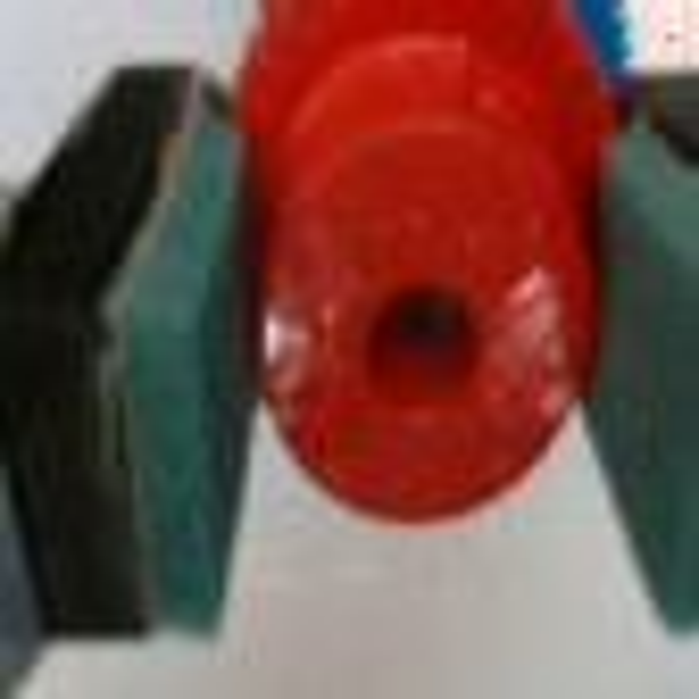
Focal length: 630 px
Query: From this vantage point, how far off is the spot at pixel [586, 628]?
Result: Close to 34.8 centimeters.
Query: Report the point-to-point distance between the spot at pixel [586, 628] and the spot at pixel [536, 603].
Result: About 4.2 centimeters, straight-line.
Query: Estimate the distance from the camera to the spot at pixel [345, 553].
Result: It's 33.2 centimeters away.
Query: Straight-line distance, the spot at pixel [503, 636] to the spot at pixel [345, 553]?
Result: Roughly 11.5 centimeters.
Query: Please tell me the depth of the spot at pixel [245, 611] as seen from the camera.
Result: Around 34.8 centimeters.
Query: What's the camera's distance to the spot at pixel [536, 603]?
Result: About 34.1 centimeters from the camera.
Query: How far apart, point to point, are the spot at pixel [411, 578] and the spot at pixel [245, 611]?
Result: Estimated: 10.1 centimeters.
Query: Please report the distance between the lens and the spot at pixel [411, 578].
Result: Estimated at 33.7 centimeters.
